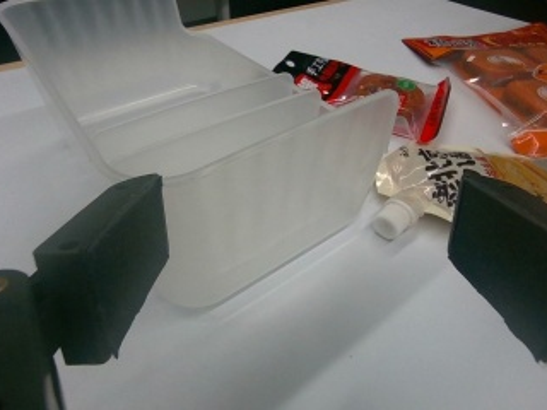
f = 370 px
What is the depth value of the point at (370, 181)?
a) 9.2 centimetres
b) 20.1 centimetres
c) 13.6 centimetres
b
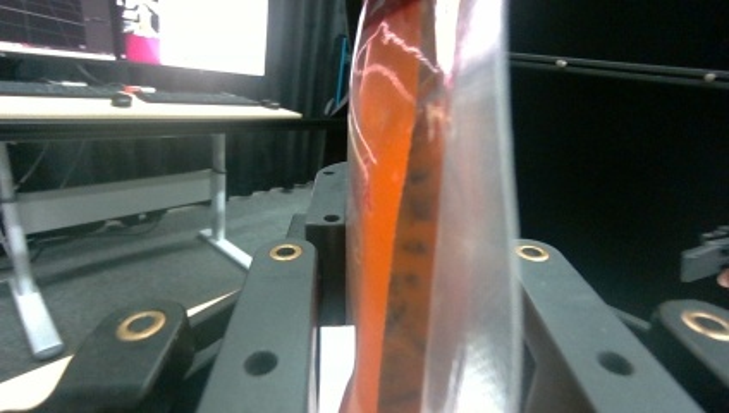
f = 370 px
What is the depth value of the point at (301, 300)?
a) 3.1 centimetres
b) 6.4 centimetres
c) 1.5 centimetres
b
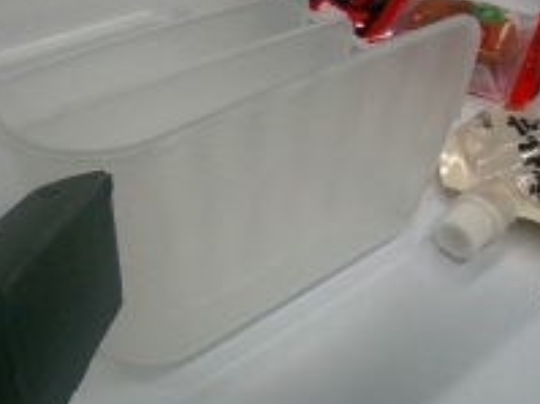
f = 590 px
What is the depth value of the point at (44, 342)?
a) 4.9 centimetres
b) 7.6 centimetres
b
